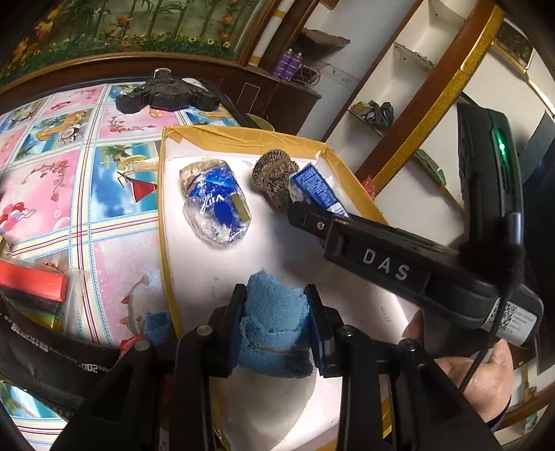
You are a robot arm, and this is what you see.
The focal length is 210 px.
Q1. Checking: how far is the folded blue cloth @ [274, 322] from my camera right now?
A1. Close to 9.3 cm.

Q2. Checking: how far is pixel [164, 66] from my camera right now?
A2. Close to 73.1 cm.

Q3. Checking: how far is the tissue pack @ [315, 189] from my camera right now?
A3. Close to 14.3 cm.

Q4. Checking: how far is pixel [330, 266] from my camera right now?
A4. Close to 20.9 cm.

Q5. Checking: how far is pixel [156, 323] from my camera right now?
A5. Close to 9.3 cm.

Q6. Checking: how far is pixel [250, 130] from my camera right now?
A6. Close to 23.5 cm.

